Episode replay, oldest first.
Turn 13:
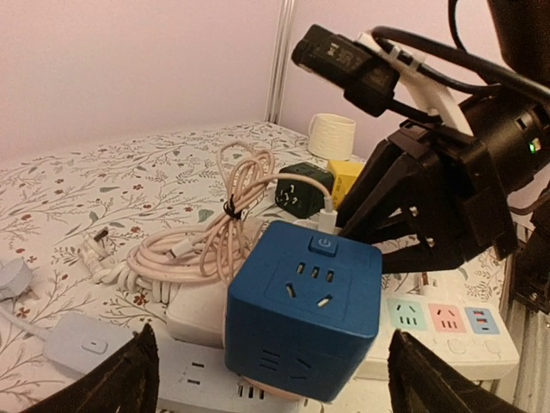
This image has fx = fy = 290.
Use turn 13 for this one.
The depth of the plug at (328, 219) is 16.6 cm.
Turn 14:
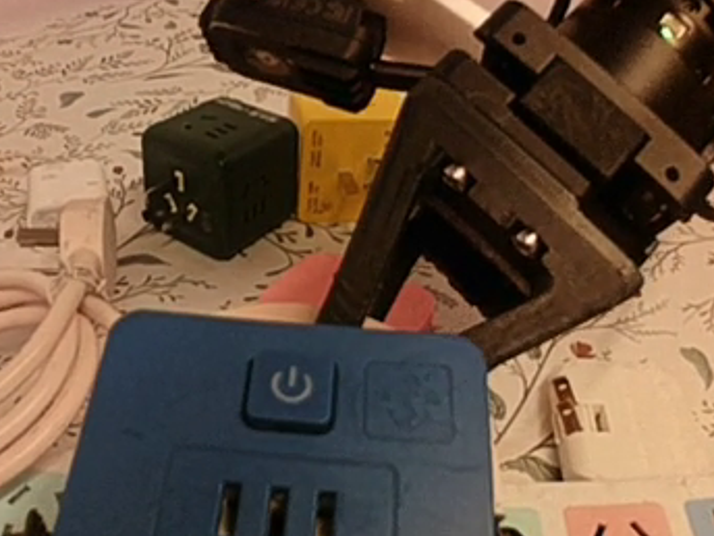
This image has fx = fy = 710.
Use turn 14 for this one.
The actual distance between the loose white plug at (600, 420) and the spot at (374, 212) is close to 14.3 cm.
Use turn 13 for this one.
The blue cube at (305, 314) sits 9.9 cm from the camera.
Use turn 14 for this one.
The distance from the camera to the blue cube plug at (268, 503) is 8.7 cm.
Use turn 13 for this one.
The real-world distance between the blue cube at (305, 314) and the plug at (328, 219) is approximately 7.7 cm.
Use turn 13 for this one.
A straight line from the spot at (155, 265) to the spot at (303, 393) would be 14.3 cm long.
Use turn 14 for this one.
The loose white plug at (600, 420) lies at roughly 24.8 cm from the camera.
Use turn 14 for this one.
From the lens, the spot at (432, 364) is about 10.2 cm away.
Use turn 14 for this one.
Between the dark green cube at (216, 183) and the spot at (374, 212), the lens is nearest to the spot at (374, 212).
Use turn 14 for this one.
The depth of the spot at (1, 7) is 61.3 cm.
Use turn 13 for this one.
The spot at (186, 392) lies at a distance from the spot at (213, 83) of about 71.6 cm.
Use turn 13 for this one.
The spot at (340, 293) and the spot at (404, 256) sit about 5.9 cm from each other.
